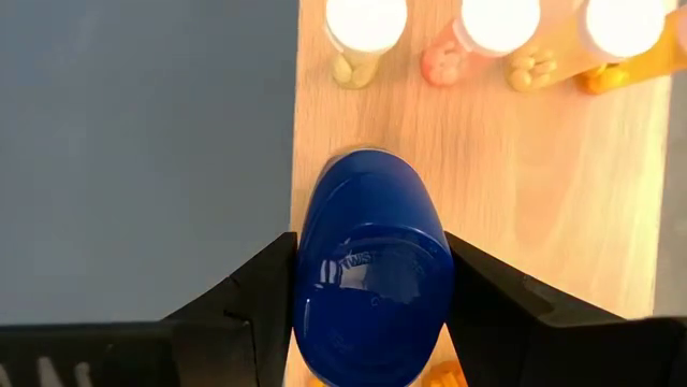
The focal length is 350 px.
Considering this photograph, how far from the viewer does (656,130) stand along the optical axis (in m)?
0.184

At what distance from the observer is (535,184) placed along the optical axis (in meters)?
0.183

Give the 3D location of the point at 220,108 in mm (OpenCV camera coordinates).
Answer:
(-110, -77, 318)

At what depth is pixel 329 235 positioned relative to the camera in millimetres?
83

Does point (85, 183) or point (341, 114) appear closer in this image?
point (341, 114)

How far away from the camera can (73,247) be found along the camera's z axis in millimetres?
317

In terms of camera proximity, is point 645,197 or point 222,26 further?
point 222,26

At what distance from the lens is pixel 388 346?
84mm

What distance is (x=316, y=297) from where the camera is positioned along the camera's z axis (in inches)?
3.24

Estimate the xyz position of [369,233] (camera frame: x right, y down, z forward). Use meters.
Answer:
(0.006, 0.009, 0.080)

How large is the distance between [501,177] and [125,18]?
0.340 metres

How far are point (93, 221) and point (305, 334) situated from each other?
319 mm

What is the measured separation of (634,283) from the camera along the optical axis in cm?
18.6

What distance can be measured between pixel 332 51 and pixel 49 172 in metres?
0.297

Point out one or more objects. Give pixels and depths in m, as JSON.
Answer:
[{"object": "blue bottle", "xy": [370, 273], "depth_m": 0.081}]

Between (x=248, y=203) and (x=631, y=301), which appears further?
(x=248, y=203)

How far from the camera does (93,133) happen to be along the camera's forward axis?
31.4 cm

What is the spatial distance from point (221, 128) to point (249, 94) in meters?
0.040
